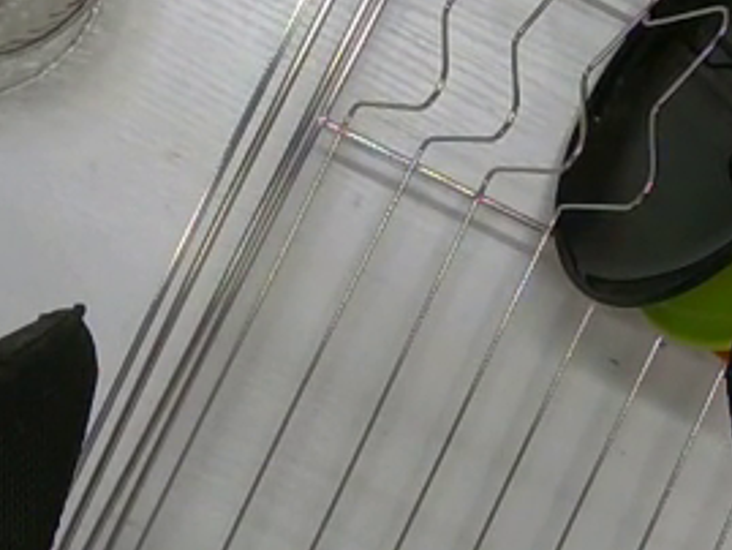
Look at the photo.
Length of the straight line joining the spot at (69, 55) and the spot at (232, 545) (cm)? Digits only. 21.1
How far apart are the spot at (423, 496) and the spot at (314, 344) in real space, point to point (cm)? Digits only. 7.7
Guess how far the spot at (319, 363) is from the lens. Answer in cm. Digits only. 44.5
